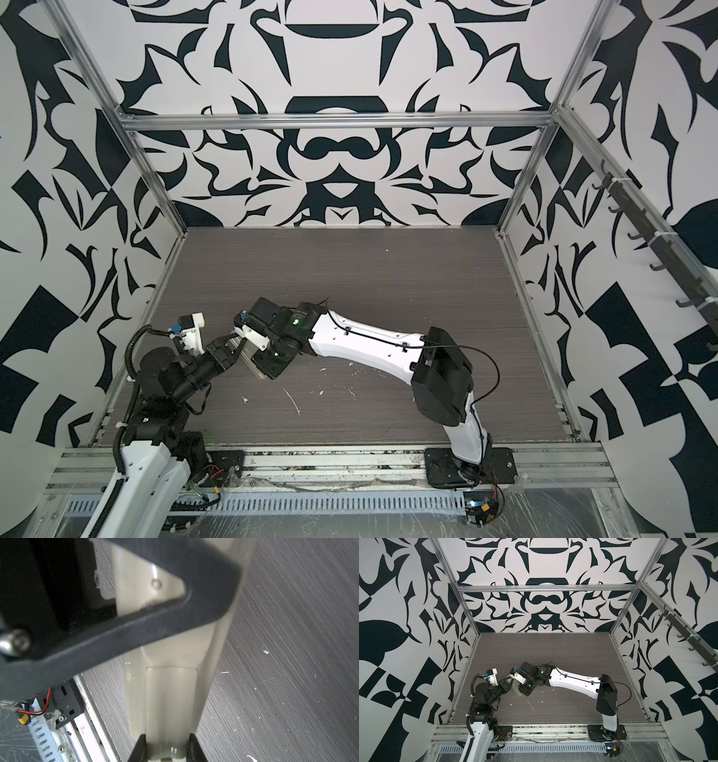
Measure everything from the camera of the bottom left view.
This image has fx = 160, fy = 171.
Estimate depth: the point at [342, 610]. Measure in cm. It's roughly 20.7 centimetres from the lens.
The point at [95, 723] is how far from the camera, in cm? I'd estimate 24.0 centimetres.
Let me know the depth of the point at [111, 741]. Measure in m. Maybe 0.239 metres.
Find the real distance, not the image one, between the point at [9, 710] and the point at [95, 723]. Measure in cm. That's roughly 17.2 centimetres.
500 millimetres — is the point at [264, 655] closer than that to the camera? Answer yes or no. yes
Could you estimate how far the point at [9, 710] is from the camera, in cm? It's roughly 25.4 centimetres from the lens.
